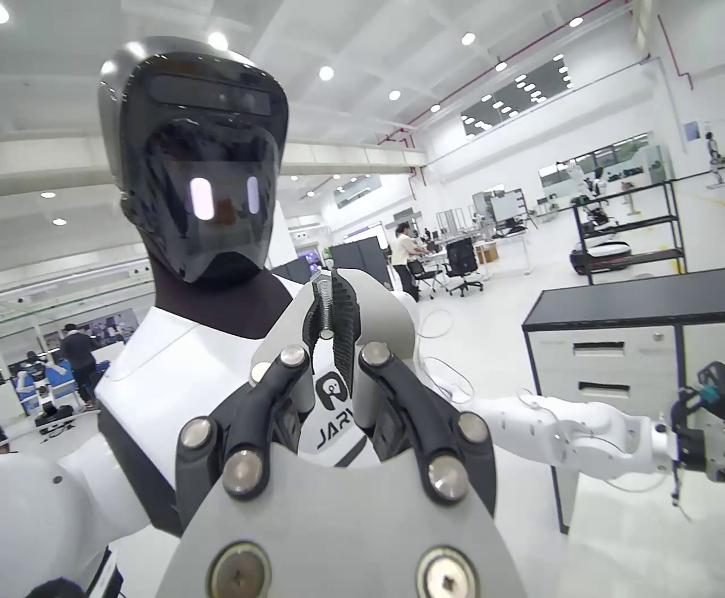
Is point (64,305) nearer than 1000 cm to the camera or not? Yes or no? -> Yes.
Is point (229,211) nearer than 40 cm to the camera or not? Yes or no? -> Yes.
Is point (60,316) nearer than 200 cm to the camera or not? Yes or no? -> No.
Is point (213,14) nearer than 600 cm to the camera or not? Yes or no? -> Yes.
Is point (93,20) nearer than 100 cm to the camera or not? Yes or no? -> No.
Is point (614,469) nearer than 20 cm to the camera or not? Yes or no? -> No.
